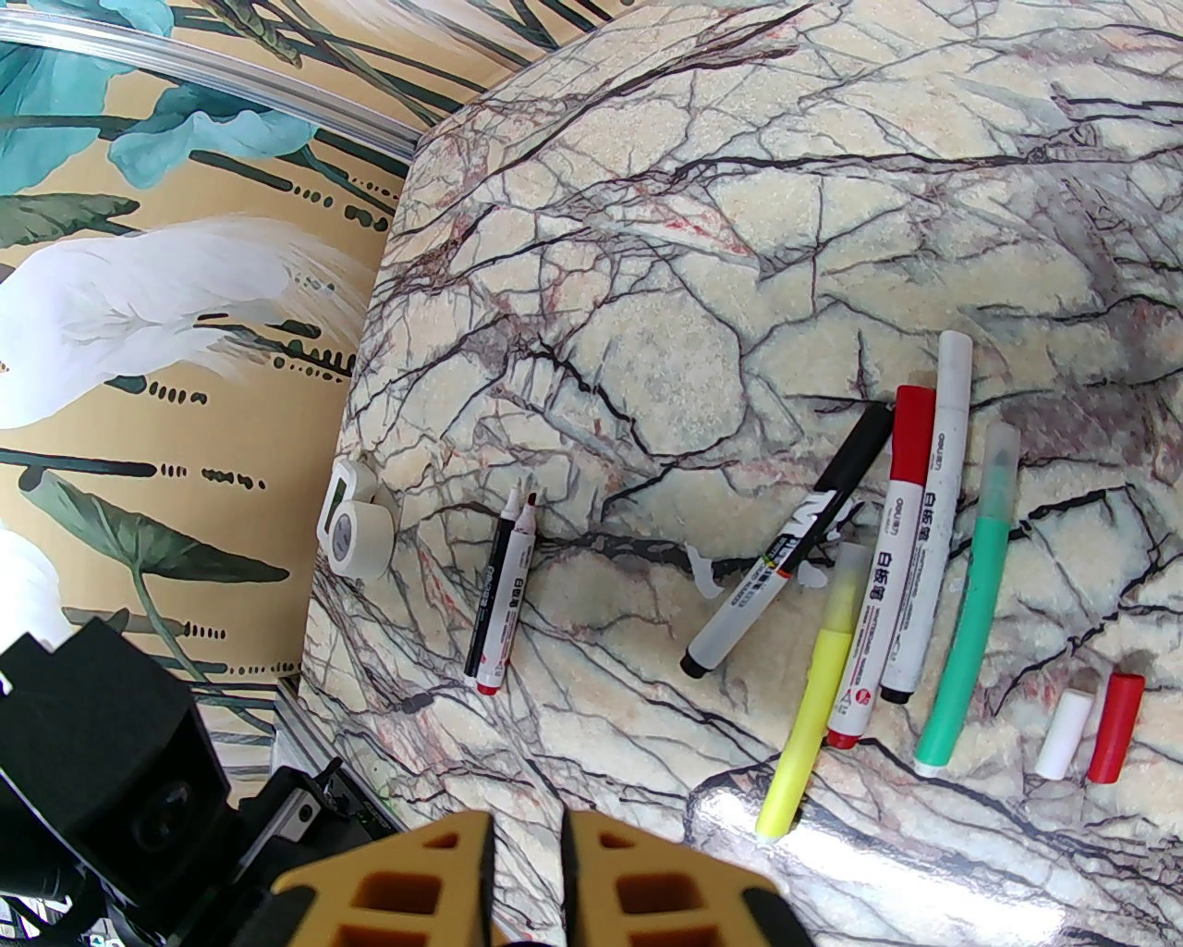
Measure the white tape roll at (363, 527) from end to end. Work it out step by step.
Physical span ≈ 6.6 cm
Edge pixels: (356, 578), (365, 503)
Span in pixels = √((365 − 356)² + (578 − 503)²) = 76 px
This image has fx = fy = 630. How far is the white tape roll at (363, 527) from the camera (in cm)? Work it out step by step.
Depth = focal length × physical span ÷ span in pixels = 630 × 6.6 ÷ 76 = 54.7 cm
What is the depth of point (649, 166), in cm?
36.1
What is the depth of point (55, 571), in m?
0.533
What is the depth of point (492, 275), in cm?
47.9
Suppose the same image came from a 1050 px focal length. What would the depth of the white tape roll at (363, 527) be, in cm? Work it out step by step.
Depth = focal length × physical span ÷ span in pixels = 1050 × 6.6 ÷ 76 = 91.2 cm
